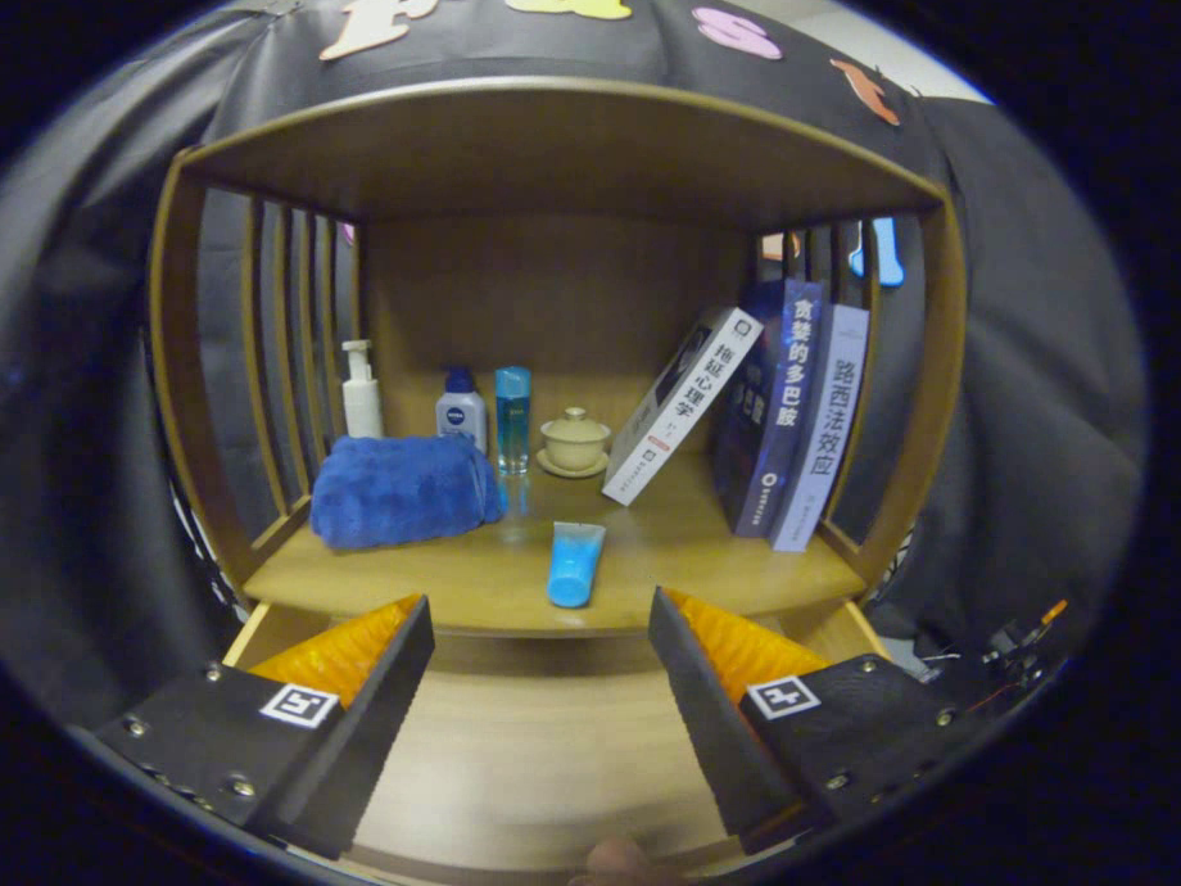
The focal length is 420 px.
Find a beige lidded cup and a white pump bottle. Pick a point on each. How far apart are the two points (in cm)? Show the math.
Beige lidded cup: at (574, 443), depth: about 47.1 cm
White pump bottle: at (361, 392), depth: about 46.2 cm
Gap across the image: about 26.0 cm
Depth gap = 47.1 - 46.2 = 0.9 cm
Distance = sqrt(gap across the image^2 + depth gap^2) = sqrt(26.0^2 + 0.9^2) = 26.0 cm
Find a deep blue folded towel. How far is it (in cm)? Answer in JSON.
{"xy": [406, 491], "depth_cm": 34.6}
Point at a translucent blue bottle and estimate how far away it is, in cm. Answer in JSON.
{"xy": [512, 417], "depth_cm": 48.8}
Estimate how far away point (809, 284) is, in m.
0.271
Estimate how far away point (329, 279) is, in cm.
40.0
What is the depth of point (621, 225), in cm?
47.2
